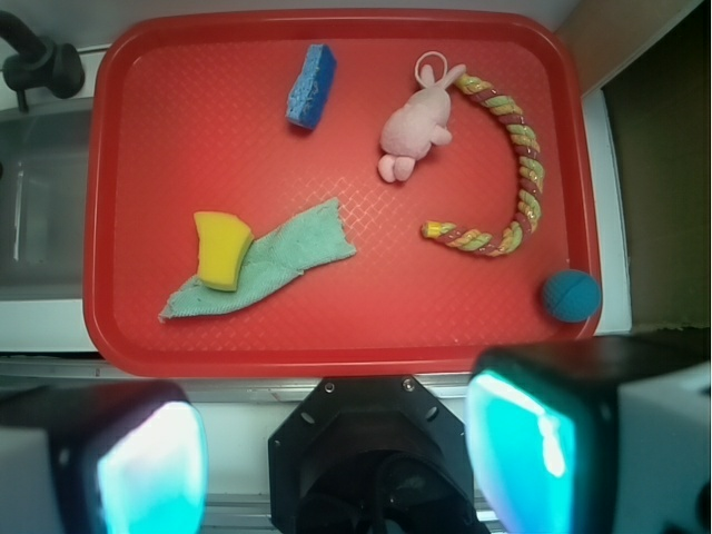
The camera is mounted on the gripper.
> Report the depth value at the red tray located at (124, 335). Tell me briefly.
11.0 inches, roughly.
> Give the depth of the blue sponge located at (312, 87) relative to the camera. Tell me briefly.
The depth is 11.1 inches.
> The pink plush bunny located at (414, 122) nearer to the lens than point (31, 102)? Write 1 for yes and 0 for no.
1
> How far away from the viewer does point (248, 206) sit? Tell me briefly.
Depth: 11.5 inches.
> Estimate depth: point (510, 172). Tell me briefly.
Its depth is about 11.5 inches.
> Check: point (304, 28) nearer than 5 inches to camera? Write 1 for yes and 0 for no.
0
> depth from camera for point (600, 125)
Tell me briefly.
Estimated at 12.2 inches.
